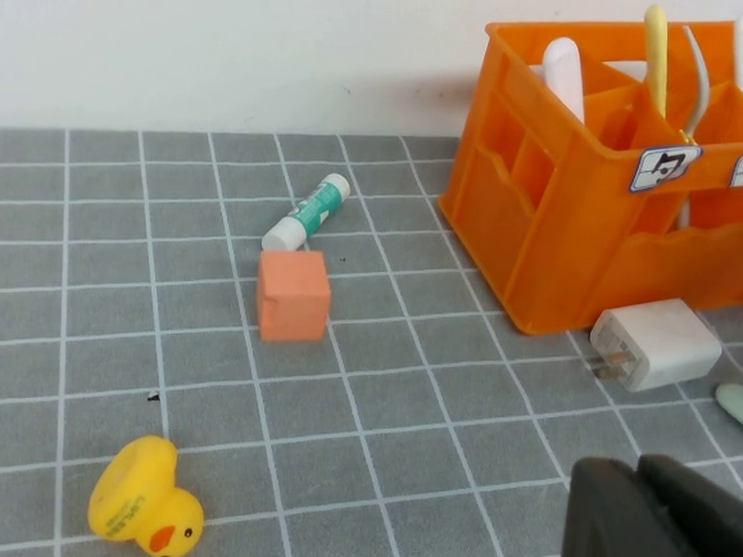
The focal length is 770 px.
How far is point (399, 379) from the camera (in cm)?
45.1
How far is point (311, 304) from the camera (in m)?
0.442
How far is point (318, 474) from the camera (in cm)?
39.7
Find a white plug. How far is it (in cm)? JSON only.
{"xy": [653, 345], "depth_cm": 45.4}
